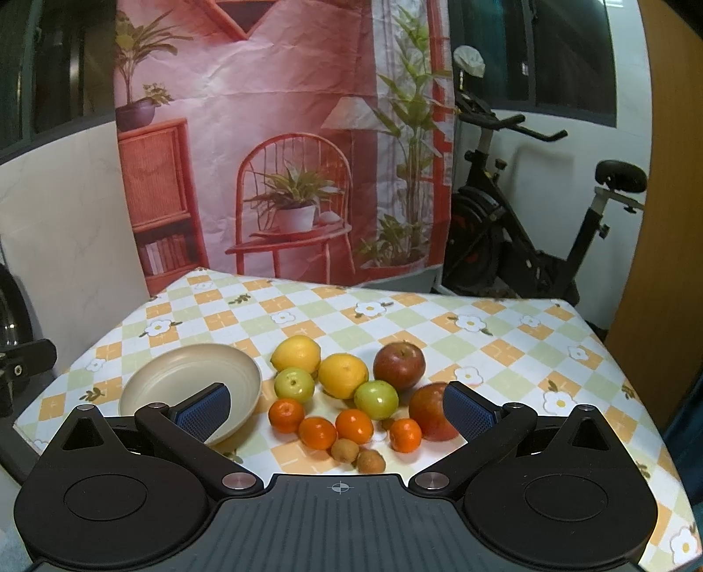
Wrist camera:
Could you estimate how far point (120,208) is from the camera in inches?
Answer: 39.4
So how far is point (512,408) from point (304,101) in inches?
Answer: 41.9
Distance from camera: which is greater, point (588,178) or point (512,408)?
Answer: point (588,178)
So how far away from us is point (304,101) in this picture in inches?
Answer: 35.0
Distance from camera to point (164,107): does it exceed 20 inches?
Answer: Yes
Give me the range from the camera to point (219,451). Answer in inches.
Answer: 12.7
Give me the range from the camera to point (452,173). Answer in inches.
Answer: 51.2
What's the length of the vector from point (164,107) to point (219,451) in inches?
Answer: 34.9
